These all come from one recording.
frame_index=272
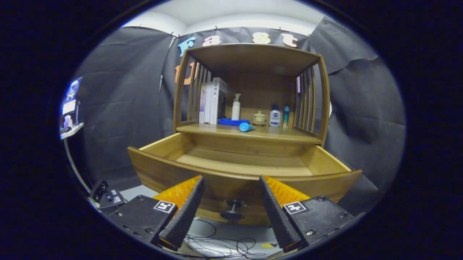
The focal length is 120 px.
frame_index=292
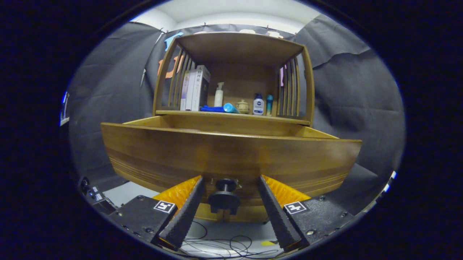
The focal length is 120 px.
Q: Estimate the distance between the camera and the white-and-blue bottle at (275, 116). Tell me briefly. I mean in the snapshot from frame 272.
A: I'd say 61.9 centimeters.
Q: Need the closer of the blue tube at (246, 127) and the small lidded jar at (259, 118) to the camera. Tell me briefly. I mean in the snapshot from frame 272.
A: The blue tube is closer to the camera.
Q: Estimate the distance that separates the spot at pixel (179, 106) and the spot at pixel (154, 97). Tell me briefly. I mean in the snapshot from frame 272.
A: Close to 88.7 centimeters.
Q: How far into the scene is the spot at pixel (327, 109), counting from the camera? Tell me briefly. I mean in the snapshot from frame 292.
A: About 69.0 centimeters from the camera.
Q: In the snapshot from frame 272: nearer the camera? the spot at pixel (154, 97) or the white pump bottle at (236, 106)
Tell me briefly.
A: The white pump bottle at (236, 106) is in front.
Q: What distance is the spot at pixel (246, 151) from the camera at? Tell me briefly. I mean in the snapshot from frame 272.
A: 46.0 centimeters, roughly.
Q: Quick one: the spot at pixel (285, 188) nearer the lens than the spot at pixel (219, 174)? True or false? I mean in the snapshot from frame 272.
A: True
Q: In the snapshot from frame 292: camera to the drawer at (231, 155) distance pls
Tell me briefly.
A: It's about 13.4 centimeters away.
